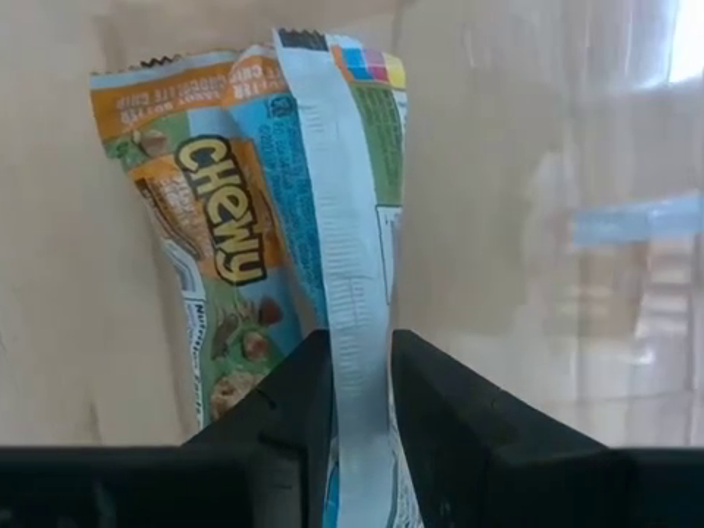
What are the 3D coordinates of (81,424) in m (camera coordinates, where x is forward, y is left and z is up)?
(0.140, 0.084, -0.050)

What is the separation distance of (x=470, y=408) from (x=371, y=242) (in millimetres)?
42

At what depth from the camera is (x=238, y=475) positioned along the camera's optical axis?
1.37 inches

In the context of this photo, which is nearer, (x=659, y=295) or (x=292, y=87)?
(x=292, y=87)

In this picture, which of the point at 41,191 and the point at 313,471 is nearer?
the point at 313,471

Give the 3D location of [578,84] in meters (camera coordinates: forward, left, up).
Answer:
(0.151, -0.069, 0.055)

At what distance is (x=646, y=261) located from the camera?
6.58 inches

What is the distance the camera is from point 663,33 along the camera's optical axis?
0.504 feet

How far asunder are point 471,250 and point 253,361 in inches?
3.13

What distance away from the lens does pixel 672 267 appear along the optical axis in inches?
6.67

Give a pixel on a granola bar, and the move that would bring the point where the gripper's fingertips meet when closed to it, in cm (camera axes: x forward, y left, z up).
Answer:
(272, 220), offset (-0.2, 2.0, 2.9)

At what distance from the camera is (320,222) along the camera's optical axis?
3.86 inches

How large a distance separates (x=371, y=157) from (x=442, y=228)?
5.6cm

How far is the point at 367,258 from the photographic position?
3.94 inches

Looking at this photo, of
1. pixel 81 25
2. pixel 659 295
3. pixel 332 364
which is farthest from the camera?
pixel 659 295

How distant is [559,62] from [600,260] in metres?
0.065

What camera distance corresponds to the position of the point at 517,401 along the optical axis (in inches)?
2.91

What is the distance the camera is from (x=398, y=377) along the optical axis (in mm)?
97
